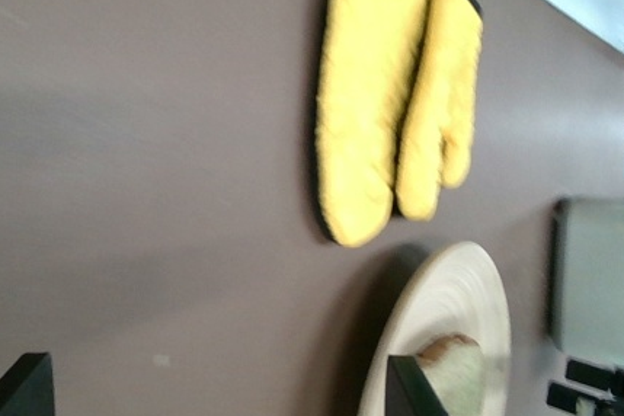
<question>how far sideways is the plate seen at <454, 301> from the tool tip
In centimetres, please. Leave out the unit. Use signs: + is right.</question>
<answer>19.6</answer>
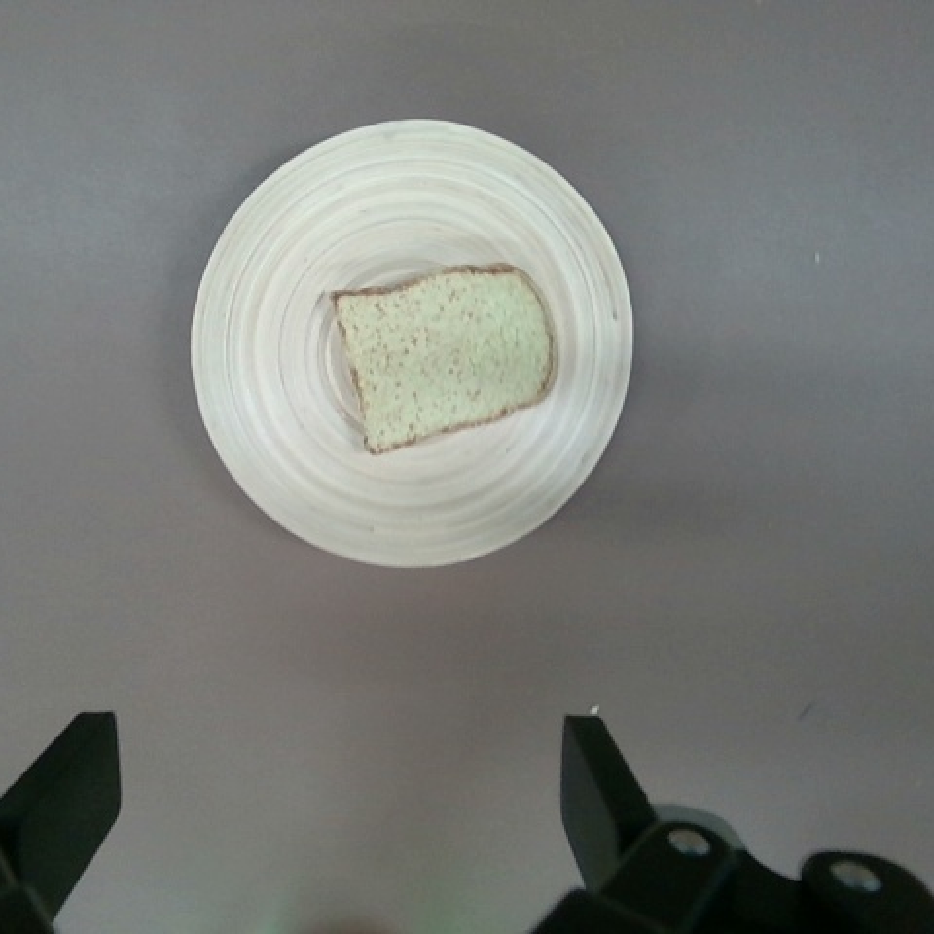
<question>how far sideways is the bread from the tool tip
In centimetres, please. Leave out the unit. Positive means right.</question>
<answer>4.9</answer>
